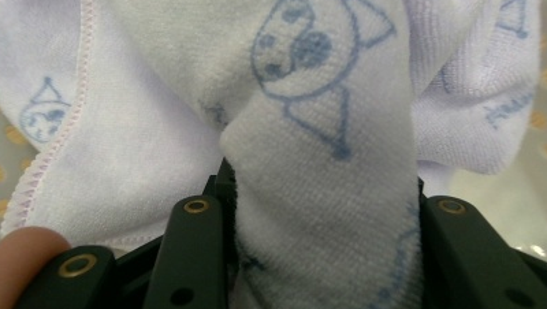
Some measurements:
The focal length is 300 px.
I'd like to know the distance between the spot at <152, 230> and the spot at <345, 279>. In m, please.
0.073m or so.
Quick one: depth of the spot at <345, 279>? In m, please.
0.064m or so.
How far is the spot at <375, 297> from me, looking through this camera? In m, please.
The depth is 0.064m.
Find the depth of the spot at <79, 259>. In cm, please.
Depth: 6.3cm.
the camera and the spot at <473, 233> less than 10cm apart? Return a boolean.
True
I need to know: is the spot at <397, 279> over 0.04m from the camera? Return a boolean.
True
